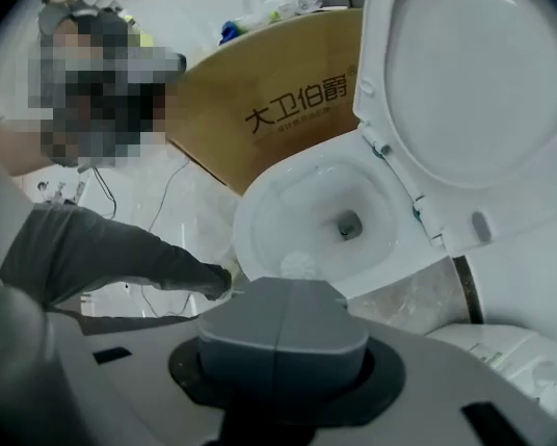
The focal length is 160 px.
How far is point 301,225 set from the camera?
492 millimetres

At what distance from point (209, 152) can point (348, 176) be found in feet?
1.504

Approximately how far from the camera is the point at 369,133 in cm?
29.5

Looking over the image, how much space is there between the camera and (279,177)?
400 mm

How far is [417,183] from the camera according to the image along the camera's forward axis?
0.228m

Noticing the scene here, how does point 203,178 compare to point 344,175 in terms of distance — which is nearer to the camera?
point 344,175

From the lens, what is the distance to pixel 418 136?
7.23 inches

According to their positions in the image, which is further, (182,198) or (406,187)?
(182,198)

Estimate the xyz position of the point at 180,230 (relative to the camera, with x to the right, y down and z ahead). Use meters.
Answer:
(-0.717, 0.046, 1.058)

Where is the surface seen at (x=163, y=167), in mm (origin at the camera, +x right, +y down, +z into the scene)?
(-1245, -607, 1480)

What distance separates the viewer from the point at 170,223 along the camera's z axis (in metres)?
1.131

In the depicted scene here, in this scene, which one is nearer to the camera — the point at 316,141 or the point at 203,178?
the point at 316,141

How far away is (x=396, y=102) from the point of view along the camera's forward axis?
7.45 inches

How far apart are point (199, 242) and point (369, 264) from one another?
96.4cm

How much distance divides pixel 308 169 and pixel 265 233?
20.5cm

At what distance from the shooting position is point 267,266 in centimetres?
36.0

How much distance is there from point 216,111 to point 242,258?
41.5 centimetres

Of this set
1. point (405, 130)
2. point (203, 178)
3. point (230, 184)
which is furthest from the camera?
point (203, 178)

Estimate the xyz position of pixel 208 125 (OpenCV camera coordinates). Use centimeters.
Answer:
(-21.4, -29.6, 42.1)

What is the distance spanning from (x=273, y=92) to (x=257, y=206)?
0.336 metres

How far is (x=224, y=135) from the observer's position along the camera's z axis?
18.55 inches

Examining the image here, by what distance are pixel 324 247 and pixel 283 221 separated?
0.151m

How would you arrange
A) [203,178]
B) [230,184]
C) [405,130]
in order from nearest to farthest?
[405,130]
[230,184]
[203,178]
